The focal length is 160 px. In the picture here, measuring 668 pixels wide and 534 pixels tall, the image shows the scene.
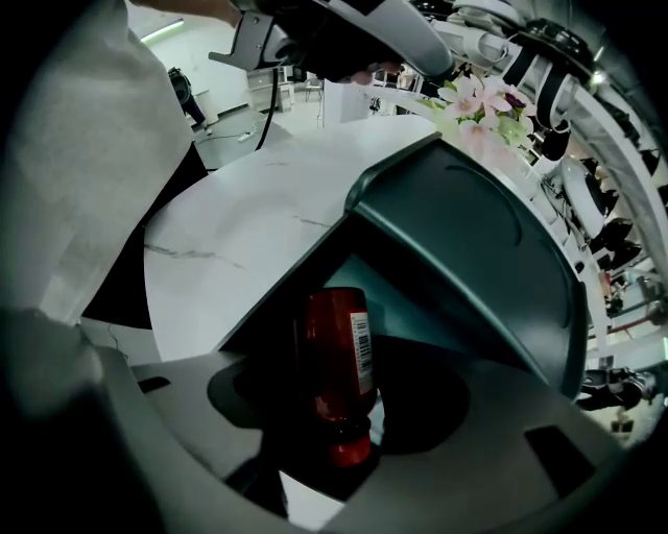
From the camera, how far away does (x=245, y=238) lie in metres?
0.153

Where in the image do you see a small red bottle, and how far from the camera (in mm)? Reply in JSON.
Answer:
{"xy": [336, 345], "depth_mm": 75}

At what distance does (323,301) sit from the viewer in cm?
8.0

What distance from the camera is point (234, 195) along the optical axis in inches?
6.94

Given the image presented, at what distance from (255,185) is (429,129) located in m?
0.449

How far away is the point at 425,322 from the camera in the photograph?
12.2 cm

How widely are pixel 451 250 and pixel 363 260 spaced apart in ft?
0.248

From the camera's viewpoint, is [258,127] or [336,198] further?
[258,127]

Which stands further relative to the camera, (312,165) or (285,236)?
(312,165)

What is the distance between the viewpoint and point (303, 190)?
18.5 centimetres

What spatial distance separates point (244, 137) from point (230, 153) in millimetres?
277

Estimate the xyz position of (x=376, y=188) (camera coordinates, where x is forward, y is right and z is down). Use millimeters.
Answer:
(86, 23, -42)

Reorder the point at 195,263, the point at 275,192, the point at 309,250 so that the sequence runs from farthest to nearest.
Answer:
the point at 275,192 → the point at 195,263 → the point at 309,250

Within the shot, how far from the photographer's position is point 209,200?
0.563 feet

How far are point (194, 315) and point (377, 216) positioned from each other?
178 mm

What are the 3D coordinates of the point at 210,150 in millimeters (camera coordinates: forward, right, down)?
(1317, -1474, -1281)

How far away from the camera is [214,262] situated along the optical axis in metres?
0.139

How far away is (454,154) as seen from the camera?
0.116m
